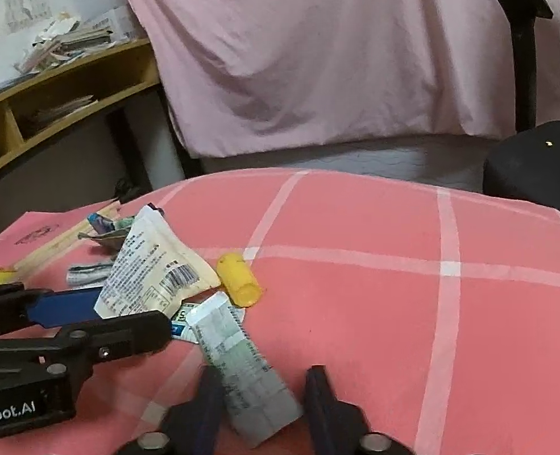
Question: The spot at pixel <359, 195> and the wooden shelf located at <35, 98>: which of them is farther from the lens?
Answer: wooden shelf located at <35, 98>

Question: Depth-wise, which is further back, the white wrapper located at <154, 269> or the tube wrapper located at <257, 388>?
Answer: white wrapper

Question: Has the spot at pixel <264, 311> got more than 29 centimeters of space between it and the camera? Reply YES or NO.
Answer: NO.

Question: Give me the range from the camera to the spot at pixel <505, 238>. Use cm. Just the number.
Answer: 16.1

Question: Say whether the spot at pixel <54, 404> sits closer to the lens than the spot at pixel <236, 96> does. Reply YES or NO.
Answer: YES.

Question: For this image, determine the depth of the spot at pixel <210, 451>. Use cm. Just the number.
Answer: 7.3

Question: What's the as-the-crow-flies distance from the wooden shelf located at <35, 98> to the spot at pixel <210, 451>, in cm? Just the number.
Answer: 96.5

